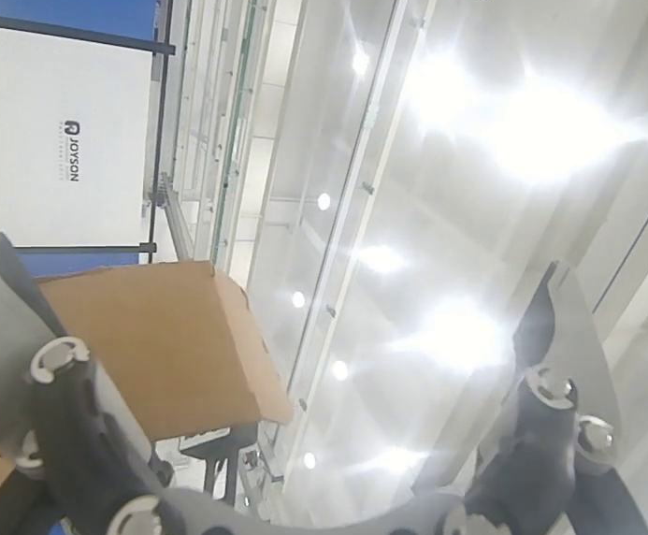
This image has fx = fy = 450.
point (525, 115) further than 300 cm from cam
Yes.
How far away does point (286, 492) sit from the point where this was shot?
722 cm.
830 cm: is point (430, 413) farther than that from the camera?
No.
Who is nearer to the camera, point (65, 127) or point (442, 21)?
Point (65, 127).
Estimate how far point (525, 115) lies from point (333, 195) in the physical scene.
225 cm.
what depth is point (318, 127) at
521 cm.
Say the depth of point (333, 195).
541 cm.
Work out how far point (286, 492) is from point (442, 21).
689 cm.
